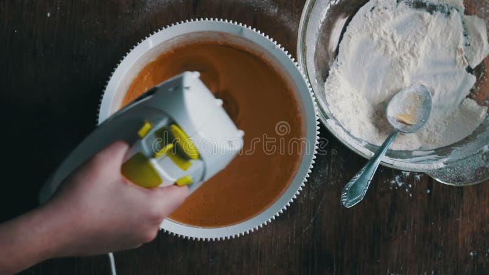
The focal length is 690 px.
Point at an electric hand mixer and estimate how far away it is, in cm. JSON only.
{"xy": [164, 137], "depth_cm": 55.9}
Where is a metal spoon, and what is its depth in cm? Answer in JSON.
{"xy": [401, 120], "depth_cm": 70.3}
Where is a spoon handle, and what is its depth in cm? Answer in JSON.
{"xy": [364, 176], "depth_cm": 67.3}
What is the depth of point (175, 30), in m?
0.681
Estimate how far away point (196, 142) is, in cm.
55.8
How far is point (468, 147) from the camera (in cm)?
71.5
